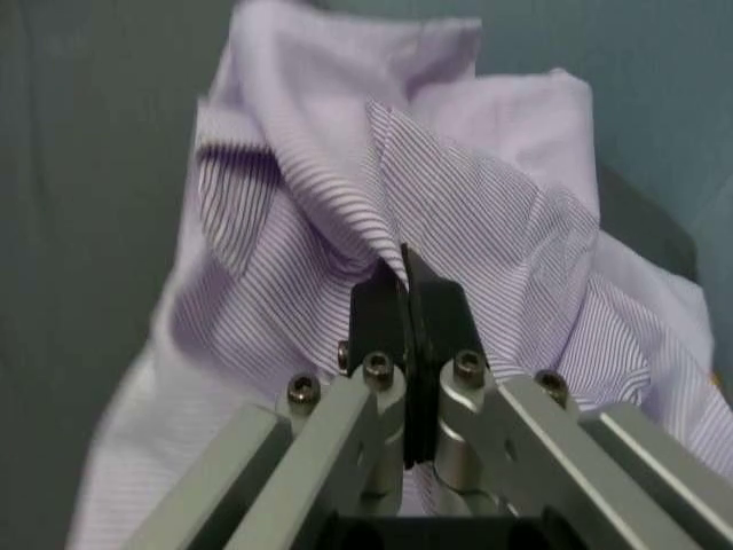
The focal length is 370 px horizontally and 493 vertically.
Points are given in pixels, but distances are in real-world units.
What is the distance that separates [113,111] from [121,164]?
0.035 meters

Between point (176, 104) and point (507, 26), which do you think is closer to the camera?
point (176, 104)

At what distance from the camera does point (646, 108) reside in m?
0.378

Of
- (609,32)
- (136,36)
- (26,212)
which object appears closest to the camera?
(26,212)

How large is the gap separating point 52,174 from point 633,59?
0.491 metres

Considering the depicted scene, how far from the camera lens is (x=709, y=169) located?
1.204 ft

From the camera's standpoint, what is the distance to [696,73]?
34.8cm

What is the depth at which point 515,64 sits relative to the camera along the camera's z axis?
0.420m

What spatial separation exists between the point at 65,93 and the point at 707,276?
1.725 ft

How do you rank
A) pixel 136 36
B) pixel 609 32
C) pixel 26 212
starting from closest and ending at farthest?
1. pixel 26 212
2. pixel 136 36
3. pixel 609 32

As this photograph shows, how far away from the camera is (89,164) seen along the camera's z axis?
22.4cm

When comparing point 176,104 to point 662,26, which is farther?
point 662,26

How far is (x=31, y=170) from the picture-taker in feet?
0.701

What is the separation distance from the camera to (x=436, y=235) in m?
0.166

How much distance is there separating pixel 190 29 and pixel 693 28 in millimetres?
446

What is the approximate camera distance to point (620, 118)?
392mm

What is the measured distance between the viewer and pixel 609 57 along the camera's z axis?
14.82 inches

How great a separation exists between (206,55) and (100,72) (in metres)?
0.074

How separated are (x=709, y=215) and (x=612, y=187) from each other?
0.282 feet

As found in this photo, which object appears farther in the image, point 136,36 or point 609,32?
point 609,32

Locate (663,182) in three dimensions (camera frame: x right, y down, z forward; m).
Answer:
(0.321, -0.075, 0.393)

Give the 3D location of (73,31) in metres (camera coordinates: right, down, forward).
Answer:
(-0.210, -0.133, 0.267)

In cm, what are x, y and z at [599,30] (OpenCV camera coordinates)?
(23.8, -18.6, 37.2)
